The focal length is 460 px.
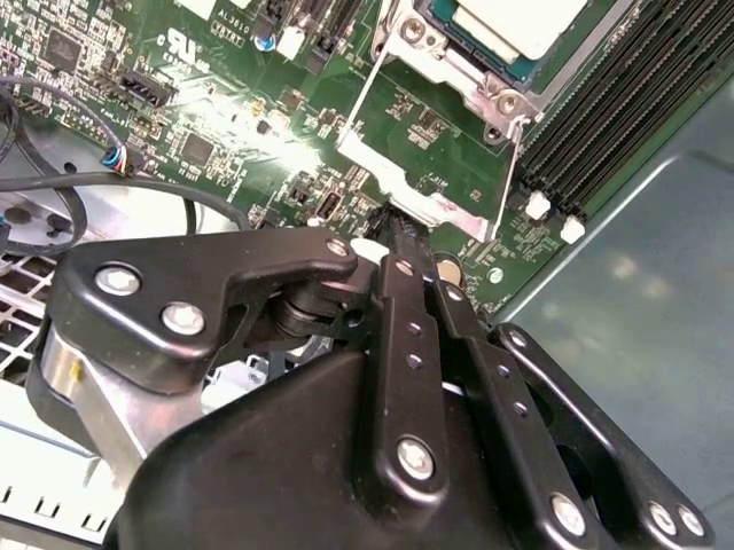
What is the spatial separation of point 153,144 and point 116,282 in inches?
5.56

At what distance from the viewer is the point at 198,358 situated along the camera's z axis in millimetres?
69

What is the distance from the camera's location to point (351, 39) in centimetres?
17.0

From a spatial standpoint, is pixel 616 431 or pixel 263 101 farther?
pixel 263 101

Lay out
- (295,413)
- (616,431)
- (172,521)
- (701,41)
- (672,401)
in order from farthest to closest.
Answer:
(701,41) > (672,401) > (616,431) > (295,413) > (172,521)

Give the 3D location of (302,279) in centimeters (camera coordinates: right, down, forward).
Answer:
(-1.5, 0.2, 10.7)

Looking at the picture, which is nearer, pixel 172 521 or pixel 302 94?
pixel 172 521

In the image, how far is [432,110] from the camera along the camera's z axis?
0.184 m

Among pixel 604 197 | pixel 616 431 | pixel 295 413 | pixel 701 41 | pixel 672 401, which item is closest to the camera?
pixel 295 413

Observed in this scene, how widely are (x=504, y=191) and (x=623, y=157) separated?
2.04 inches

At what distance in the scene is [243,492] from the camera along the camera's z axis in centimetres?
5.6

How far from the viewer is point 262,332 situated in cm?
11.0

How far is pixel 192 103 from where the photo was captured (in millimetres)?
183

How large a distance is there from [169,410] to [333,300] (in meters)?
0.054

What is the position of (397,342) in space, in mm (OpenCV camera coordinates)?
(6, 14, 89)

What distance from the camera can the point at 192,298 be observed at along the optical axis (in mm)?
77

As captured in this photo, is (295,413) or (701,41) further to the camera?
(701,41)

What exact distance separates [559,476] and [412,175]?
0.476 ft

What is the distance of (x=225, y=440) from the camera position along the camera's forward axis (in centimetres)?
6.1

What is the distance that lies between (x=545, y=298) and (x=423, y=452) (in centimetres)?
16.5

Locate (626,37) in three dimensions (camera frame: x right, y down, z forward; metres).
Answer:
(0.098, -0.088, 0.168)

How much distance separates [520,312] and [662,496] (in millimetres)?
137

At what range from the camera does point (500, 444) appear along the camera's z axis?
79 mm
